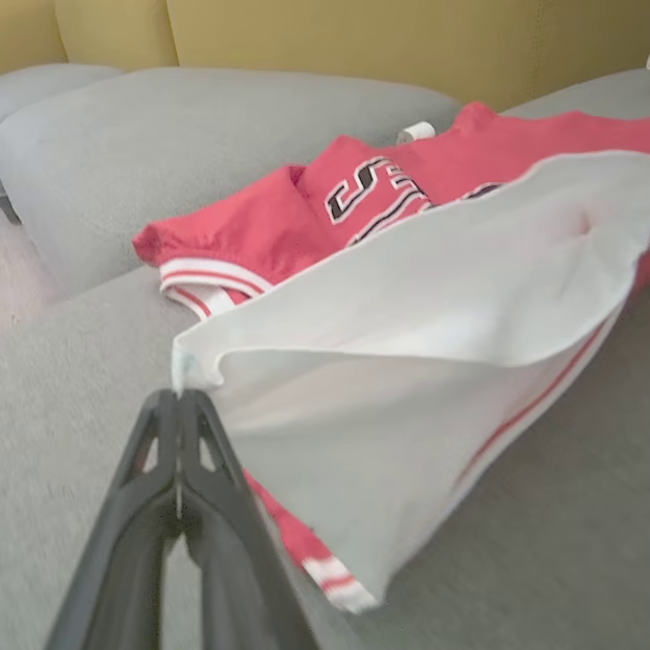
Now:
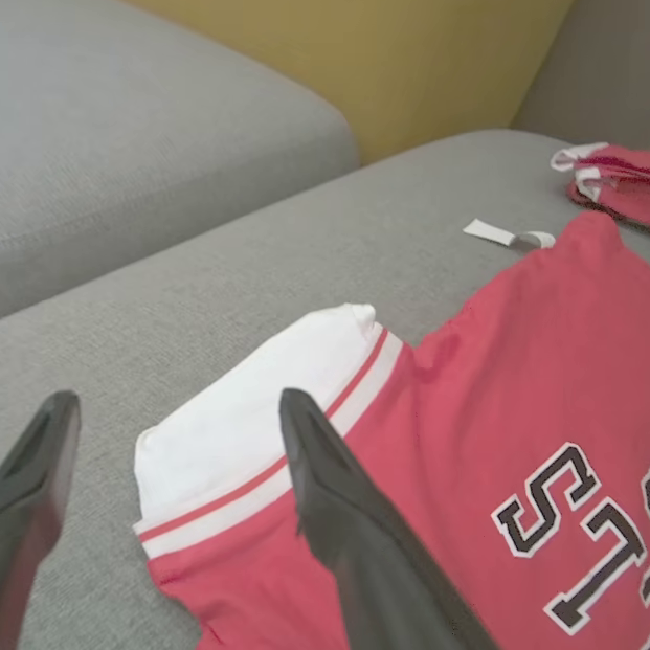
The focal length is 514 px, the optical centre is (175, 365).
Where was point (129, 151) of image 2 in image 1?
[254, 153]
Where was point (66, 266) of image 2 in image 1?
hidden
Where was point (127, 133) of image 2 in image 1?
[253, 143]
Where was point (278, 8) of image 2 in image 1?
[385, 32]
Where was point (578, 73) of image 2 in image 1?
out of view
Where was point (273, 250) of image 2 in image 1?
hidden
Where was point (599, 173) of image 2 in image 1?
out of view
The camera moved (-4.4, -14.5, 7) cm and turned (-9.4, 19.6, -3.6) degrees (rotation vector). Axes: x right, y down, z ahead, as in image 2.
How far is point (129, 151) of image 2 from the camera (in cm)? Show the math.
Same point in image 1: (254, 153)
Lens distortion: small
Without the rotation = (254, 153) rotated by (9.4, -19.6, 3.6) degrees = (93, 45)
Disparity in y = 45 - 151 = -106 px
Pixels from centre = 45 - 365 = -320 px
Depth = (focal length * move down - pixels from centre * move ahead) / disparity = (514 * (-14.5) - (-320) * 7) / (-106) = (-7453 - (-2240)) / (-106) = -5213 / (-106) = 49.2 cm
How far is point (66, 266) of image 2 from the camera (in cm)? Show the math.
Same point in image 1: hidden, so can't triangulate
Depth ≈ 45.2 cm
